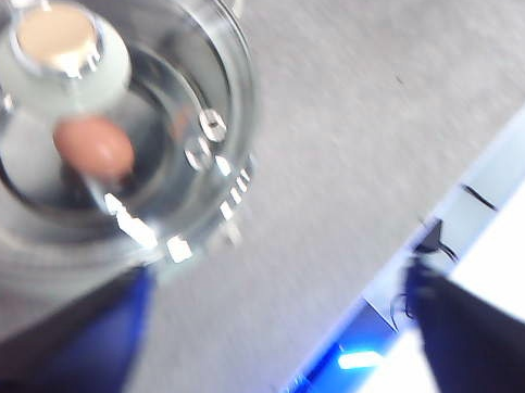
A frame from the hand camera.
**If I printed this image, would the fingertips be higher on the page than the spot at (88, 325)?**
Yes.

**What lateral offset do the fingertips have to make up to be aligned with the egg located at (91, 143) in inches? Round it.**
I'd say 5 in left.

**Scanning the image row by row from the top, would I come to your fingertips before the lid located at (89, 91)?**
No.

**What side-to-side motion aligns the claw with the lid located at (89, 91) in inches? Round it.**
It comes to 4 in left.

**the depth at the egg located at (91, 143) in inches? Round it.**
14 in, roughly.

